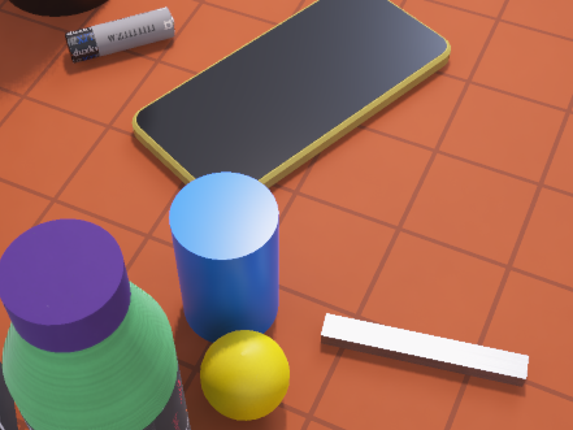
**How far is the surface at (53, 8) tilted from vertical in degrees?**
0

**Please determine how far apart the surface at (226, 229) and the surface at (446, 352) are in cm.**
9.5

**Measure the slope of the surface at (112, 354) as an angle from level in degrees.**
68

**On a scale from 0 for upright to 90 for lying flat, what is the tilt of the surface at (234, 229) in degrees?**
90

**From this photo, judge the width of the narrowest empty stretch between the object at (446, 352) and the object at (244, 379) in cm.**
2.1

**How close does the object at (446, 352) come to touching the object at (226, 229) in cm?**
1.9

